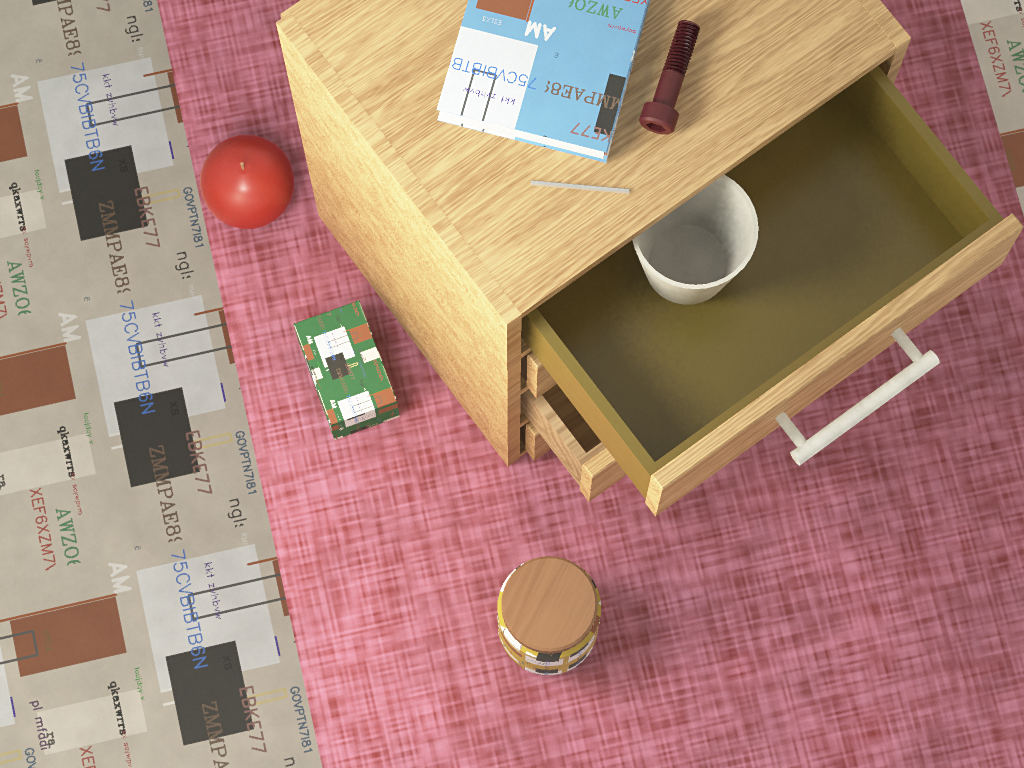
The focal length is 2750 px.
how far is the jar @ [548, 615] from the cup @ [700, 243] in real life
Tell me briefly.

0.33 m or so.

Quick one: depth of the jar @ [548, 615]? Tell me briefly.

Depth: 2.09 m.

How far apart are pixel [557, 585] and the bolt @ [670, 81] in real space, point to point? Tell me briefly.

Close to 0.44 m.

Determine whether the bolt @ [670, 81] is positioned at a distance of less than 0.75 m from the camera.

Nope.

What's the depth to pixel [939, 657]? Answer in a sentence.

I'd estimate 2.19 m.

